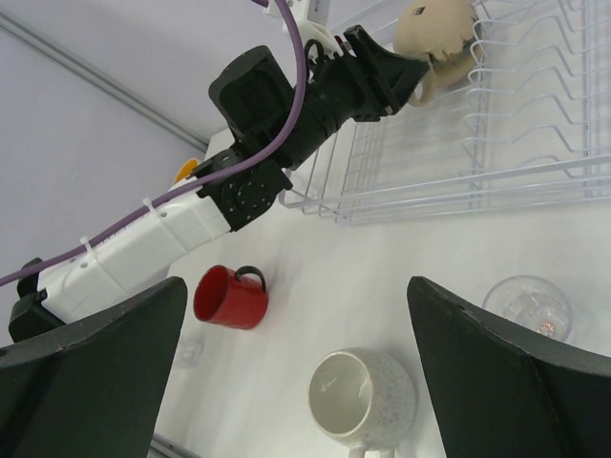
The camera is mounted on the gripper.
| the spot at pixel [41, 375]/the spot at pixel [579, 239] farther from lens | the spot at pixel [579, 239] |
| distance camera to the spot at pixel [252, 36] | 27 in |
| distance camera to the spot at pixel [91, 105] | 34 in |
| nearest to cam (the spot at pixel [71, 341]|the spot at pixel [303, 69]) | the spot at pixel [71, 341] |
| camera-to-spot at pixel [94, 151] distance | 34 in |
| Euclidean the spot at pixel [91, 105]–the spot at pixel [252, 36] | 17 in |
